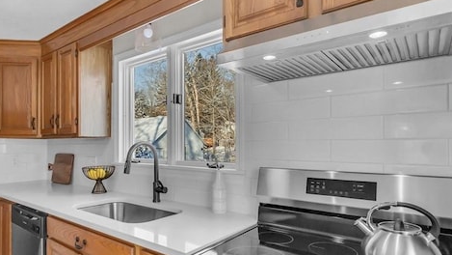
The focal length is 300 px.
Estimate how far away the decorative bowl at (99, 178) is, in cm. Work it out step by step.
Edges: (81, 169), (115, 169)
Actual span ≈ 27.3 cm
Apparent span = 115 − 81 = 34 px
Distance = focal length × actual span ÷ apparent span = 300 × 27.3 ÷ 34 = 240.9 cm
